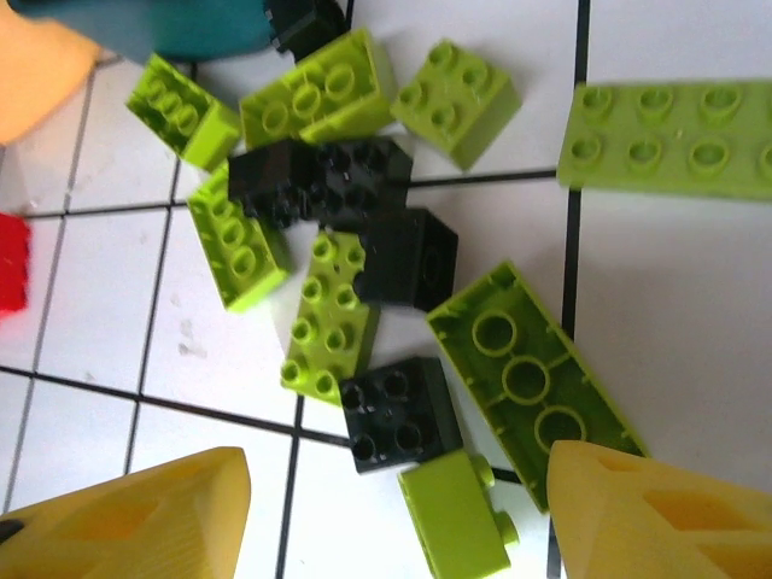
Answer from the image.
need width of the lime green brick at (460, 101)
1. 2.9 inches 2. 6.2 inches 3. 1.4 inches 4. 0.7 inches
Answer: 3. 1.4 inches
